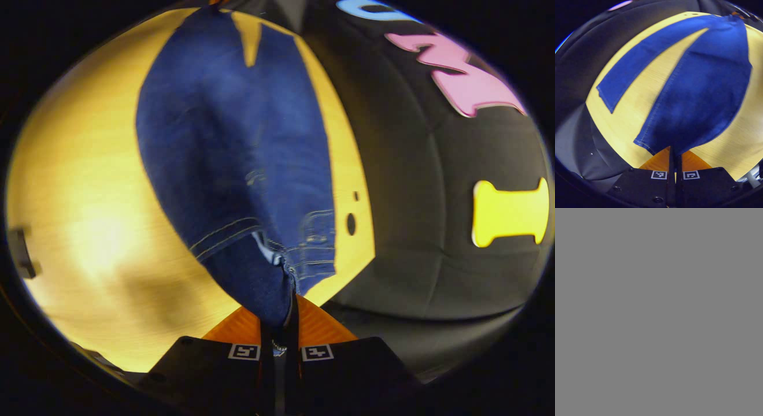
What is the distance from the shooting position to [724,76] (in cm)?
13.2

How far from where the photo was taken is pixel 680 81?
166mm

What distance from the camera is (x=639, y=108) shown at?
0.637 ft

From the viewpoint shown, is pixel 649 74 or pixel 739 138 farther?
pixel 649 74

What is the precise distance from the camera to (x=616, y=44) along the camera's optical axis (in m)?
0.280

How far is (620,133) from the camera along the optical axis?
211 mm

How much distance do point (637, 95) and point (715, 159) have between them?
0.720 feet

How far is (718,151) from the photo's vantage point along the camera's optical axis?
117 mm

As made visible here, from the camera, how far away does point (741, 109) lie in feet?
0.367

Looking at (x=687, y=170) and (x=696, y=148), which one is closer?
(x=687, y=170)

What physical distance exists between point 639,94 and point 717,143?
19.2 cm

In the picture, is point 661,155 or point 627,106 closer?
point 661,155

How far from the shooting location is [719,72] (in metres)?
0.137

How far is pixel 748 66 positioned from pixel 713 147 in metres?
0.208

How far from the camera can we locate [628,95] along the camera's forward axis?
0.703 ft

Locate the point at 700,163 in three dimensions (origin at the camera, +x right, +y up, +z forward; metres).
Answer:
(0.041, -0.073, 0.073)

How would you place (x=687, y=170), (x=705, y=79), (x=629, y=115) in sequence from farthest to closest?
(x=629, y=115) → (x=705, y=79) → (x=687, y=170)

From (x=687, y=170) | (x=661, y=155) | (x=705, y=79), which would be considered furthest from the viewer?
(x=705, y=79)

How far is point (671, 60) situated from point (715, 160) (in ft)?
0.826

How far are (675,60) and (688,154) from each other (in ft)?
0.659

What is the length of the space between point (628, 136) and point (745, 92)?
0.269m

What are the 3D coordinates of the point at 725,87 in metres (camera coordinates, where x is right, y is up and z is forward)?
(0.115, 0.035, 0.130)

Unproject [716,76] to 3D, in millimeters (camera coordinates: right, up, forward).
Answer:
(103, 59, 139)
